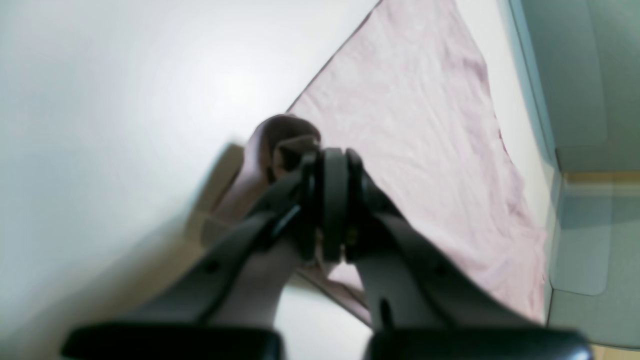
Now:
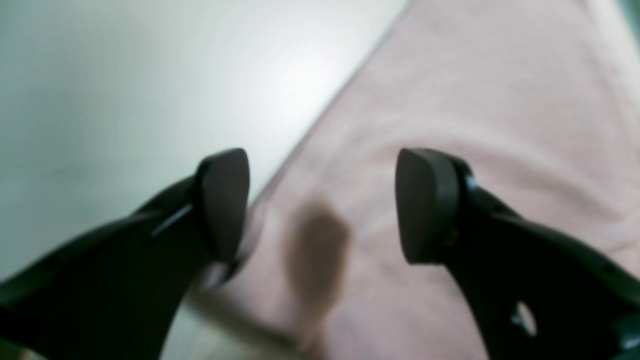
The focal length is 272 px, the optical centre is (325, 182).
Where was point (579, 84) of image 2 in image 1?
[458, 160]
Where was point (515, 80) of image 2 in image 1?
[406, 164]
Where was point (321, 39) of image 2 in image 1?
[186, 138]
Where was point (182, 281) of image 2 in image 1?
on the gripper
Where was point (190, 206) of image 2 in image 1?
on the gripper
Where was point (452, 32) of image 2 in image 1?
[348, 120]
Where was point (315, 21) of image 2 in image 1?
[179, 115]
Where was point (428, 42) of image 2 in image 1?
[322, 133]
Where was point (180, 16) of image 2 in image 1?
out of view
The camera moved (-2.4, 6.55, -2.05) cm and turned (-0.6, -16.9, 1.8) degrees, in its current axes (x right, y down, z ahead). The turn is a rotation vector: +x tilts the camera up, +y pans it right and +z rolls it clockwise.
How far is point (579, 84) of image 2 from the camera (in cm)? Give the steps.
Same point in image 1: (458, 160)
Lens distortion: small
With the camera's turn undone = (458, 160) rotated by (0.6, 16.9, -1.8) degrees = (577, 145)
Disparity in y = 145 - 84 = 61 px
Pixels from centre = 145 - 182 = -37 px
Depth = (focal length × move down - pixels from centre × move ahead) / disparity = (272 × 6.55 - (-37) × (-2.05)) / 61 = (1781.6 - 75.85) / 61 = 1705.75 / 61 = 28.0 cm
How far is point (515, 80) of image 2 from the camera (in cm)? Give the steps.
Same point in image 1: (406, 164)
Lens distortion: small
With the camera's turn undone = (406, 164) rotated by (0.6, 16.9, -1.8) degrees = (504, 154)
Disparity in y = 154 - 80 = 74 px
Pixels from centre = 154 - 182 = -28 px
Depth = (focal length × move down - pixels from centre × move ahead) / disparity = (272 × 6.55 - (-28) × (-2.05)) / 74 = (1781.6 - 57.4) / 74 = 1724.2 / 74 = 23.3 cm
